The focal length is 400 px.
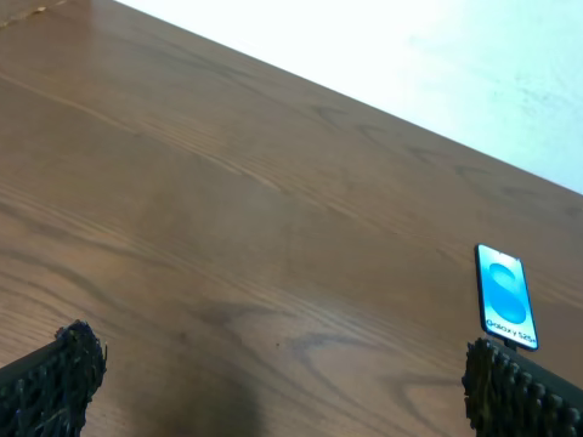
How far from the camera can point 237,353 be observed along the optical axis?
0.385m

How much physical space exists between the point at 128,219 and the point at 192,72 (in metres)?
0.347

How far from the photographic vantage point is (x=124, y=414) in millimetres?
323

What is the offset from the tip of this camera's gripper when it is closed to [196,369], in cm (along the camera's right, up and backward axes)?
(-8.6, -10.6, -26.8)

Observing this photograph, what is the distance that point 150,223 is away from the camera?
45.1 cm

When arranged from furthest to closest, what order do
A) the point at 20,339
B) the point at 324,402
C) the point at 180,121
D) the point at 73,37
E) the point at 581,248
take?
the point at 581,248, the point at 73,37, the point at 180,121, the point at 324,402, the point at 20,339

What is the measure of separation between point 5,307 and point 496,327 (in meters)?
0.543

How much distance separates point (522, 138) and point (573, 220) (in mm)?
181

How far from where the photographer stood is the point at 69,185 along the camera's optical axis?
0.452 meters

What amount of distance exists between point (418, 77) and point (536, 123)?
242mm

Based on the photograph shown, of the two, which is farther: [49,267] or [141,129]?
[141,129]

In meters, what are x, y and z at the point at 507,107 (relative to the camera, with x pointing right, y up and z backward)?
(0.401, 0.207, -0.738)

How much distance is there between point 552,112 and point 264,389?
715mm

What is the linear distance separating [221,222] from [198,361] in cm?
17.4

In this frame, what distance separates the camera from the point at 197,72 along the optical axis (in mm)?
685

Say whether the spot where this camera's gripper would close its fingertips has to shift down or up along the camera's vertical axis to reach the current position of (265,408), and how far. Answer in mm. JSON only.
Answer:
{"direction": "down", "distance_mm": 141}

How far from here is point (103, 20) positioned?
70.8cm

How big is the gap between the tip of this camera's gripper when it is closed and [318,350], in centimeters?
33.7

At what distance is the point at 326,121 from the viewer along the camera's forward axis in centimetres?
70.5

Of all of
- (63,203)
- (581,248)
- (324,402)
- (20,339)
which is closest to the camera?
(20,339)

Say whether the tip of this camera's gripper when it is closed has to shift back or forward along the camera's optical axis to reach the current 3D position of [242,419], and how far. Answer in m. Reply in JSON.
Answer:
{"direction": "forward", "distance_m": 0.253}

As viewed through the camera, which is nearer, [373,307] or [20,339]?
[20,339]

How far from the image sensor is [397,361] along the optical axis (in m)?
0.434

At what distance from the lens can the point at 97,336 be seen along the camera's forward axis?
355mm

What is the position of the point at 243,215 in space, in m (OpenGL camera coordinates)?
(-0.061, 0.004, -0.503)

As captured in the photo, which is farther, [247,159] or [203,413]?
[247,159]

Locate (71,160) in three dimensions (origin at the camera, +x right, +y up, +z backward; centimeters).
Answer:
(-27.0, 7.1, -47.5)
